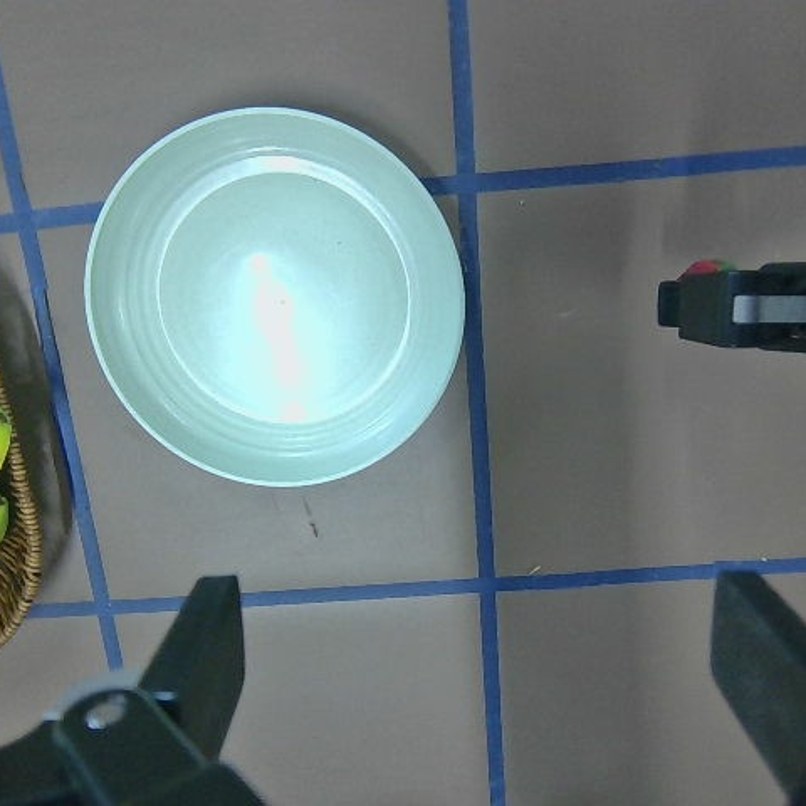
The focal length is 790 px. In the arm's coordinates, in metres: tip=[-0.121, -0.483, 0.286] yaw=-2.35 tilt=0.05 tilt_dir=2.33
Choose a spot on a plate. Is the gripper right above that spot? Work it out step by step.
Plate: at (274, 272)
Going straight down, the gripper lands at: (453, 346)
Offset right in the image ≈ -0.094 m
Offset up in the image ≈ 0.038 m
Image right, in the arm's axes = (cos(yaw), sin(yaw)) = (cos(-2.35), sin(-2.35)) = (-0.703, -0.711)
Image up, in the arm's axes = (-sin(yaw), cos(yaw)) = (0.711, -0.703)
Move = offset right * image right + offset up * image up = -0.094 * (-0.703, -0.711) + 0.038 * (0.711, -0.703) = (0.093, 0.040) m
Target = tip + move = (-0.121, -0.483) + (0.093, 0.040) = (-0.028, -0.443) m
Distance to move = sqrt(0.093^2 + 0.040^2) = 0.101 m
Lined up (within 0.02 m)? 0.101 >= 0.02, so no
